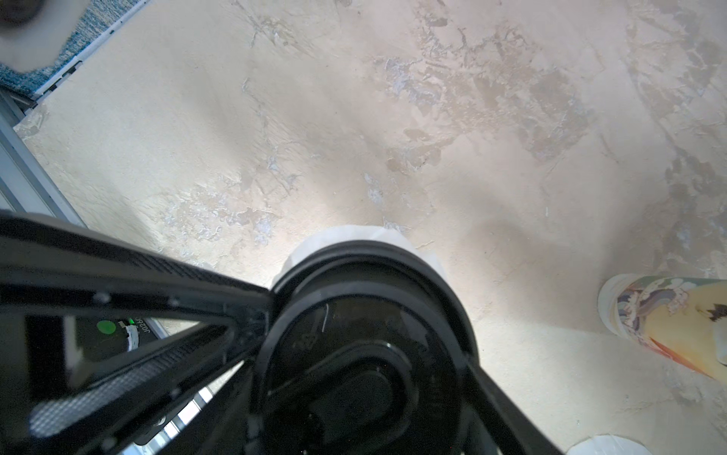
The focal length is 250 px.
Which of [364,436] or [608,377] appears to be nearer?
[364,436]

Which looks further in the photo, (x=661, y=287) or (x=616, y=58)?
(x=616, y=58)

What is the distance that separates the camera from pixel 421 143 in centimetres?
28.0

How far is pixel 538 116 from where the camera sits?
0.279 meters

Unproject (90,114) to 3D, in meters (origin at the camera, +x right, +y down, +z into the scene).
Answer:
(-0.307, -0.118, 0.292)

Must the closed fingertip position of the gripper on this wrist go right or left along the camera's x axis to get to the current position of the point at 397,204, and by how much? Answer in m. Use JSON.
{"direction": "right", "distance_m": 0.041}

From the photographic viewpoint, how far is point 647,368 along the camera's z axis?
0.859 ft

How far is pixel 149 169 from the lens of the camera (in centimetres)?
28.6

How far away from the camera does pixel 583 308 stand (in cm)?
26.7

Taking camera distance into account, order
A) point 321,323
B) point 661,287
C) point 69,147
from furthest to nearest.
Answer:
1. point 69,147
2. point 661,287
3. point 321,323

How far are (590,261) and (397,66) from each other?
0.932 feet

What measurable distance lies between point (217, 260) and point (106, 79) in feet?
0.776

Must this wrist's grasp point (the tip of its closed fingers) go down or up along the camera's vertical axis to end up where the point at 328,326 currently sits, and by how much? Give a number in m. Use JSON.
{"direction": "up", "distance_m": 0.019}

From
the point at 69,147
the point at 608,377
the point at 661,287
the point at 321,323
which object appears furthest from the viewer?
the point at 69,147

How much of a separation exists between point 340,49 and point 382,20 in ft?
0.184

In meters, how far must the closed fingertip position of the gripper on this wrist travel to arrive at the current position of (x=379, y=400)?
0.011

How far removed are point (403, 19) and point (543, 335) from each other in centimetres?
35.3

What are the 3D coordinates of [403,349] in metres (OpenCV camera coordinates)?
(0.015, 0.040, 0.088)

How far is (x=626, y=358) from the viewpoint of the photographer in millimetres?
263

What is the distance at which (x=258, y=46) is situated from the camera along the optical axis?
0.291 meters

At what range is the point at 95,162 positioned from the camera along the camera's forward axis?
0.288 metres

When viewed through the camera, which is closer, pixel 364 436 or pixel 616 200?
pixel 364 436

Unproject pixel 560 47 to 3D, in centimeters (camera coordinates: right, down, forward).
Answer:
(22.3, -18.3, 28.2)

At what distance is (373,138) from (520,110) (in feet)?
0.533

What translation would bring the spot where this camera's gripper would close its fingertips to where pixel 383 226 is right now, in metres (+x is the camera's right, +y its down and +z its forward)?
(0.025, -0.050, 0.181)

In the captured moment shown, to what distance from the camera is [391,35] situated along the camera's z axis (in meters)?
0.287

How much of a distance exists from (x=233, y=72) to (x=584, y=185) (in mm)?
403
